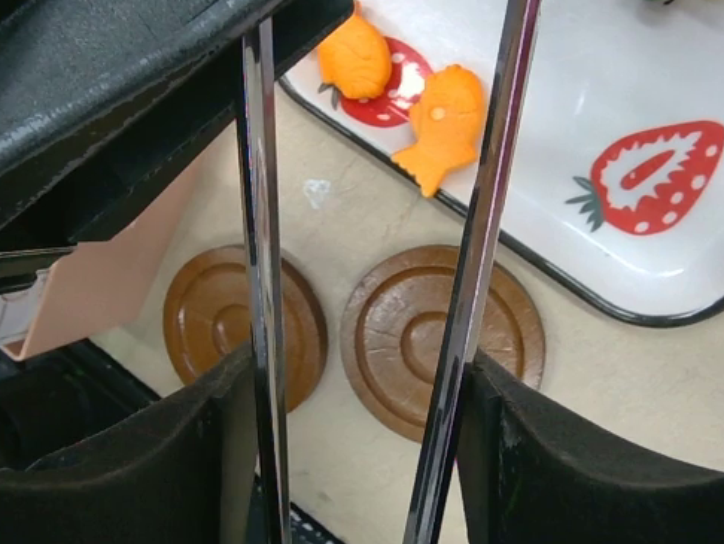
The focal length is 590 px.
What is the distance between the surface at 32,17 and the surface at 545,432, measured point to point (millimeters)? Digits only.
100
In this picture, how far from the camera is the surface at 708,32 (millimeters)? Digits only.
251
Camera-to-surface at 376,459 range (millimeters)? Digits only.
344
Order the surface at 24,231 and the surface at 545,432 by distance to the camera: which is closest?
surface at 545,432
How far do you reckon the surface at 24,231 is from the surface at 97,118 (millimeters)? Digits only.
42
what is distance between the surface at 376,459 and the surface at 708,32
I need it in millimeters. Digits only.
272
